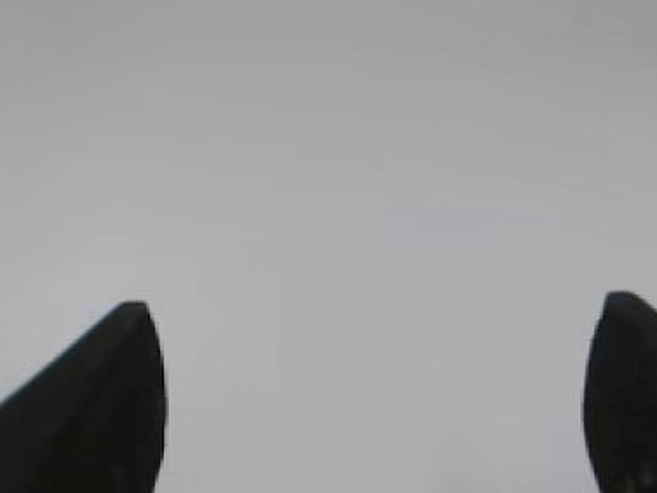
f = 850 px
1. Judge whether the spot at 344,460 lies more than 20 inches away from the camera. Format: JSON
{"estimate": false}
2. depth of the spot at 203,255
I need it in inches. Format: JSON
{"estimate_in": 14.4}
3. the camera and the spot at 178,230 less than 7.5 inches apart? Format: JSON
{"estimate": false}
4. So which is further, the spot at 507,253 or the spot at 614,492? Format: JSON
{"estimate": "spot at 507,253"}
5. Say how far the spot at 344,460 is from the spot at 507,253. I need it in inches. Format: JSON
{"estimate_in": 4.3}
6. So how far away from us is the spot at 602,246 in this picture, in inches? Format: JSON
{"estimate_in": 14.5}
